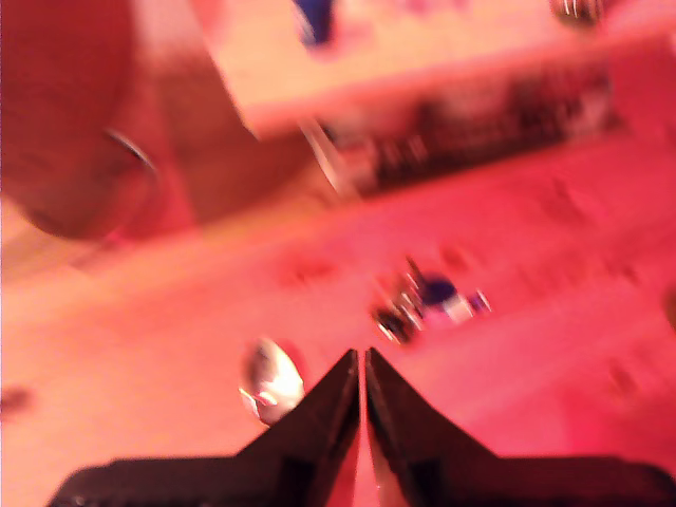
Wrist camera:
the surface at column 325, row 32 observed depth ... 369 mm
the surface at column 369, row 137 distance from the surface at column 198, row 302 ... 214 mm
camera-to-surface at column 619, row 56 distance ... 441 mm
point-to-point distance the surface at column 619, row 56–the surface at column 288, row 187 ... 333 mm
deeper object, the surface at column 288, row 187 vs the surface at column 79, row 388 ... the surface at column 288, row 187
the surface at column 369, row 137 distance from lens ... 447 mm
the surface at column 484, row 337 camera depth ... 384 mm
